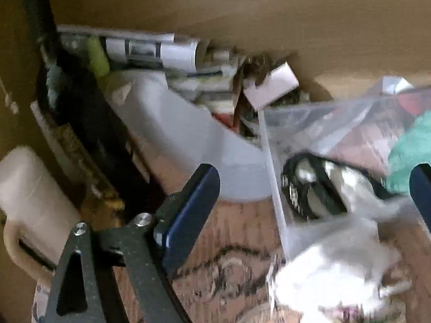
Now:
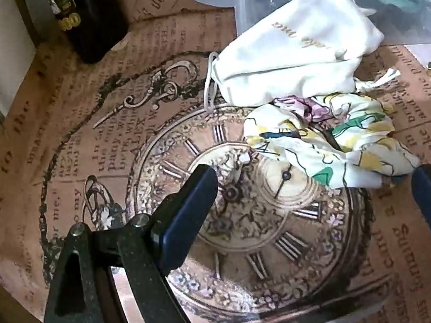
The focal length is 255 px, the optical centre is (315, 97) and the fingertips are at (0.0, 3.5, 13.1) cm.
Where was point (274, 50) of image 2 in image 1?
[319, 282]
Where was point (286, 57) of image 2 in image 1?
[328, 285]
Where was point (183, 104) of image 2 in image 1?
[247, 301]
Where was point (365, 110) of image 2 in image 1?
[385, 313]
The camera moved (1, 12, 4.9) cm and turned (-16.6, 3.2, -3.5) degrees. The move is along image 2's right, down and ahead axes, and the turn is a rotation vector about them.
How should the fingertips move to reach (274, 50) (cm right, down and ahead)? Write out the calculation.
Same point in image 1: (319, 282)
Lens distortion: too large to triangulate
Depth by eye ~ 14.5 cm
Right of the camera = (x - centre x) * depth / focal length = (274 - 315) * 14.5 / 255 = -2.3 cm
Down from the camera = (y - centre y) * depth / focal length = (50 - 97) * 14.5 / 255 = -2.7 cm
From the fingertips = (right, down, depth) - fingertips = (-2.3, -2.7, 14.5) - (0.0, 3.5, 13.1) = (-2.3, -6.2, 1.4) cm
Between the fingers? no
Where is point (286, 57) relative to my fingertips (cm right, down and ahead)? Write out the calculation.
Same point in image 1: (328, 285)
Lens distortion: too large to triangulate
Depth by eye ~ 14.6 cm
Right of the camera = (x - centre x) * depth / focal length = (286 - 315) * 14.6 / 255 = -1.7 cm
Down from the camera = (y - centre y) * depth / focal length = (57 - 97) * 14.6 / 255 = -2.3 cm
From the fingertips = (right, down, depth) - fingertips = (-1.7, -2.3, 14.6) - (0.0, 3.5, 13.1) = (-1.7, -5.8, 1.5) cm
Between the fingers? no
